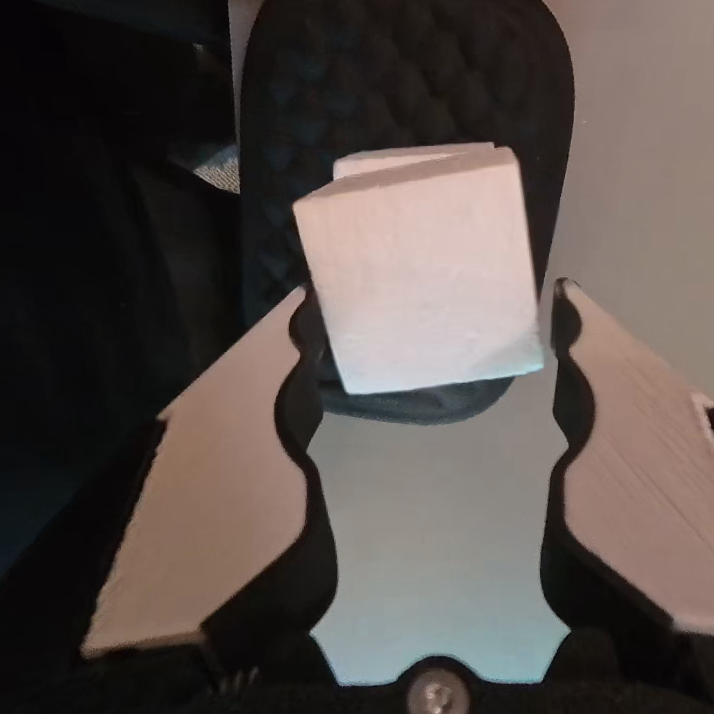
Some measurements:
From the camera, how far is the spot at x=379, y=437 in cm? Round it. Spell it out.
twenty-nine centimetres

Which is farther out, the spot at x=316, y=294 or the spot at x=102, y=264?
the spot at x=102, y=264

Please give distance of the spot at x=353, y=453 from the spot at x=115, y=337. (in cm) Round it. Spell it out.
twelve centimetres

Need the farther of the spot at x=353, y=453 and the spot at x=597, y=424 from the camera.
the spot at x=353, y=453

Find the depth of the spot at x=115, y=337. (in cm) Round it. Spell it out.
twenty-three centimetres

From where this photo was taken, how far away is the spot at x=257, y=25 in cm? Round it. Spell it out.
twenty-one centimetres

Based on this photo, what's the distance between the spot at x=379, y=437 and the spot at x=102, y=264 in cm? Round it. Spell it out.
fourteen centimetres

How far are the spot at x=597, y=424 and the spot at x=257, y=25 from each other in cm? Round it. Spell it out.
nineteen centimetres

